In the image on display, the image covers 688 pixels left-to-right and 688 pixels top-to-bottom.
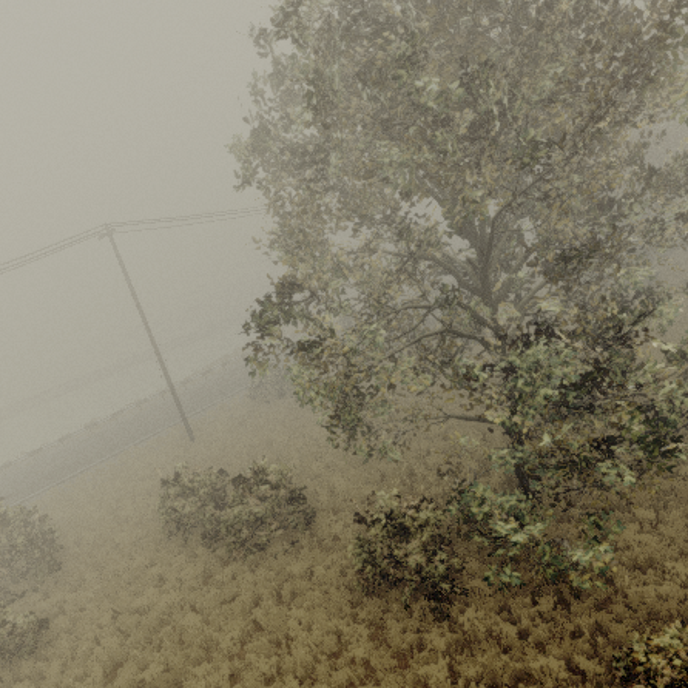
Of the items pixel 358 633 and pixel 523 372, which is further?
pixel 358 633

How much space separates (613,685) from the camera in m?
8.30

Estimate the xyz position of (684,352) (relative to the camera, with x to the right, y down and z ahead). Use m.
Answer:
(7.36, 0.27, 11.26)

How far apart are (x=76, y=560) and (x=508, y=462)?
53.7 ft

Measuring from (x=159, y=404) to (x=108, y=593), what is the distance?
2427 cm

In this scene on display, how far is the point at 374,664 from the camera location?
384 inches

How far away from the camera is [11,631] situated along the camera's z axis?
40.5 ft

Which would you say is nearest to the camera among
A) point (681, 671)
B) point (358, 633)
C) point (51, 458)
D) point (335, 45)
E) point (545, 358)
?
point (681, 671)

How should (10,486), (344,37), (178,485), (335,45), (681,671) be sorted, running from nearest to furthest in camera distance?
(681,671)
(344,37)
(335,45)
(178,485)
(10,486)

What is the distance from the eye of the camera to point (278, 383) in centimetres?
2944

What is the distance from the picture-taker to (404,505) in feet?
36.6

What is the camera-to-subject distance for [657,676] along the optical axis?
711 centimetres

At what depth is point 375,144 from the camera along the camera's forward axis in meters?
9.61

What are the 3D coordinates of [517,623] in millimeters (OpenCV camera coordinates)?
(3616, 5932, 10070)

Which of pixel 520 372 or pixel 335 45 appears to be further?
pixel 520 372

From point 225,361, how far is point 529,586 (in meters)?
35.0

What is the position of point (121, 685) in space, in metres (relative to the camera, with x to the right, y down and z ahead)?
(-5.45, 8.36, 10.96)

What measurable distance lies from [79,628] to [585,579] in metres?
13.7

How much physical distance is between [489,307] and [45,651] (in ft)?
50.9

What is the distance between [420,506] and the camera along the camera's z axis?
11559 mm

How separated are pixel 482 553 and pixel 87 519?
17.7 meters

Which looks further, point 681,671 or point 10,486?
point 10,486
